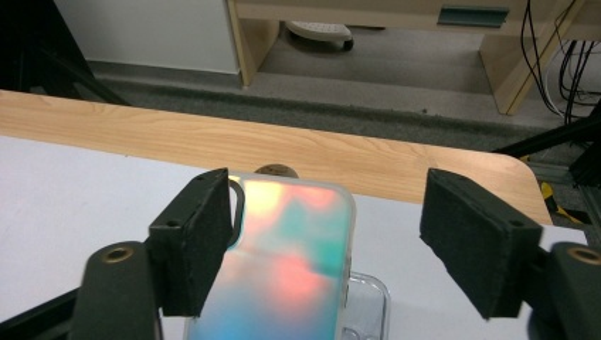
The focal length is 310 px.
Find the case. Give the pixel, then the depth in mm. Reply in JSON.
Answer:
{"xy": [284, 269], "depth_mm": 136}

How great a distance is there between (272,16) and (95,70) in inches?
40.67

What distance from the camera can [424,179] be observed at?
300mm

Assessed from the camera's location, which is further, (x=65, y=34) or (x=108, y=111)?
(x=65, y=34)

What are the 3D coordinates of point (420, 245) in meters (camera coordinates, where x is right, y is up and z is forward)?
(0.090, -0.057, 0.230)

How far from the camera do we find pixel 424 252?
22.7 centimetres

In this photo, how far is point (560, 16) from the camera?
0.96 meters

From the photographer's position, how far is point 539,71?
3.577ft

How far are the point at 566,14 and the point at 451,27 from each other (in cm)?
32.0

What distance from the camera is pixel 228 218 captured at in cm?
11.0

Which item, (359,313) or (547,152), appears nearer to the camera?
(359,313)

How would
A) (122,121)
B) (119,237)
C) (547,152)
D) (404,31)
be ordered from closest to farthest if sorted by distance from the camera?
(119,237) → (122,121) → (547,152) → (404,31)

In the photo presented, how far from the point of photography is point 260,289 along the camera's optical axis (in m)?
0.14

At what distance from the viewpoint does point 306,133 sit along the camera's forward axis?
0.35m

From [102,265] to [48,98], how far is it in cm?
47.8

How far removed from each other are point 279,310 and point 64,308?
90 mm

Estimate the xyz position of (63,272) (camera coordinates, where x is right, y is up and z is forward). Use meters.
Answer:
(-0.175, -0.076, 0.225)

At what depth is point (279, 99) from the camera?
1.42 meters
